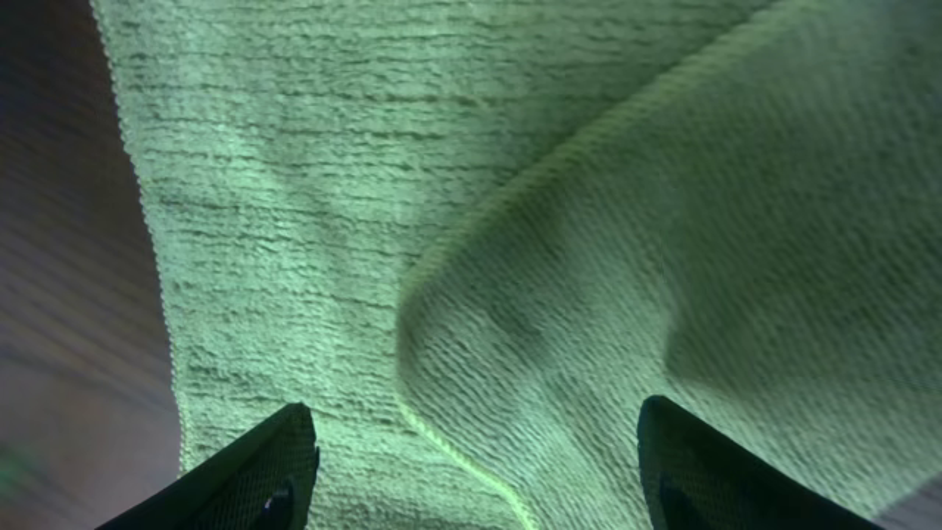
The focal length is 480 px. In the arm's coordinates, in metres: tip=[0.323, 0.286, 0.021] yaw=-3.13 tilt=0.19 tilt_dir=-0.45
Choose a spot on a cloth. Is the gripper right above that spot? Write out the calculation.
Cloth: pixel (440, 192)
Where the gripper would land: (489, 353)
Offset right in the image ≈ -0.012 m
Offset up in the image ≈ 0.042 m
Image right, in the arm's axes = (cos(yaw), sin(yaw)) = (cos(-3.13), sin(-3.13)) = (-1.000, -0.012)
Image up, in the arm's axes = (-sin(yaw), cos(yaw)) = (0.012, -1.000)
Move = offset right · image right + offset up · image up = -0.012 · (-1.000, -0.012) + 0.042 · (0.012, -1.000) = (0.013, -0.042) m
Target = tip + move = (0.323, 0.286) + (0.013, -0.042) = (0.336, 0.244) m
Length of the move = √(0.013² + (-0.042)²) = 0.044 m
Lined up (within 0.02 m)? 0.044 ≥ 0.02, so no
